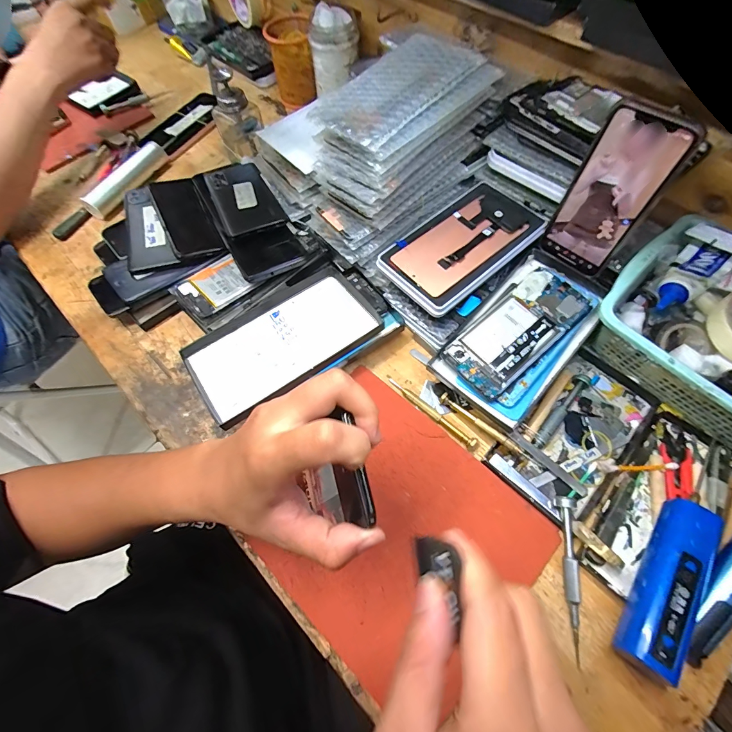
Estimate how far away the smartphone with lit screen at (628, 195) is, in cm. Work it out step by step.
Opposite edges: (669, 111), (572, 269)
Real size across the line of sight ≈ 18.2 cm
Apparent size = √((669 − 572)² + (269 − 111)²) = 185 px
Focal length ≈ 360 px
Depth = focal length × real size / apparent size = 360 × 18.2 / 185 = 35.4 cm
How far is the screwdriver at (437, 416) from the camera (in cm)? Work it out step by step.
Opposite edges: (390, 377), (476, 448)
Real size across the line of sight ≈ 11.7 cm
Apparent size = √((476 − 390)² + (448 − 377)²) = 112 px
Depth = focal length × real size / apparent size = 360 × 11.7 / 112 = 37.6 cm
